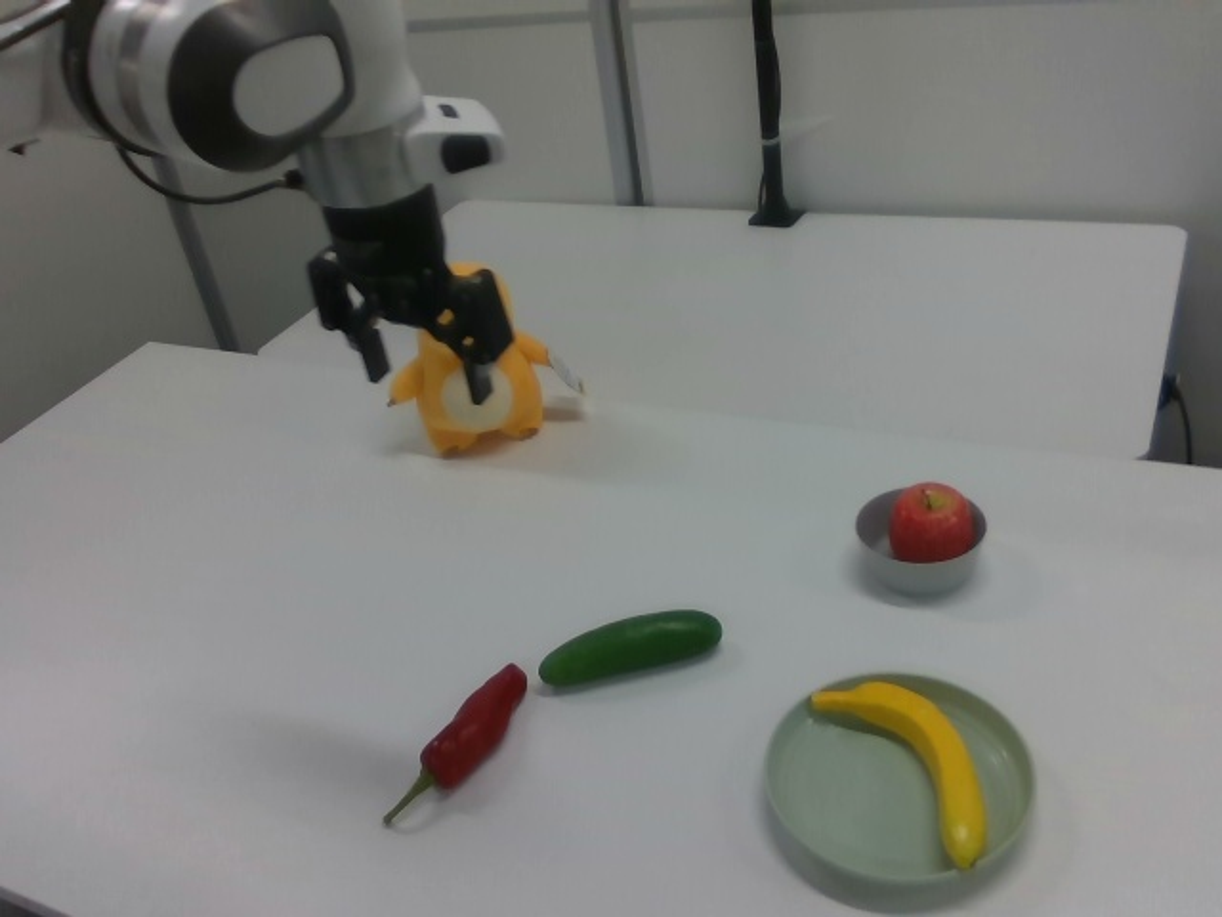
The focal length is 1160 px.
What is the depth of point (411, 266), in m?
0.764
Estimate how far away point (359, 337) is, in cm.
84.7
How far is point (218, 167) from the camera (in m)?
0.631
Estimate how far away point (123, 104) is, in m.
0.625
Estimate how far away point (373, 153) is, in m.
0.705
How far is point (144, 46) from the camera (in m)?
0.604
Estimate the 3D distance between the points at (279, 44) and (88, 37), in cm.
11.3
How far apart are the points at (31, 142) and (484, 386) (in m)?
0.320
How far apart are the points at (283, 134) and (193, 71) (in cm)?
5.5
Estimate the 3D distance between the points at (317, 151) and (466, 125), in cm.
9.4
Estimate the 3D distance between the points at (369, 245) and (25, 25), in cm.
22.4
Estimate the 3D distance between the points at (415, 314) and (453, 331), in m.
0.028
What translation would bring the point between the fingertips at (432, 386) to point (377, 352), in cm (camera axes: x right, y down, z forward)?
-4.2, -2.6, 0.4
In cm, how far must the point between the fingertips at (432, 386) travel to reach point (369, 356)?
5.2
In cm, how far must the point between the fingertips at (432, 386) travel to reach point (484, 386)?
5.6
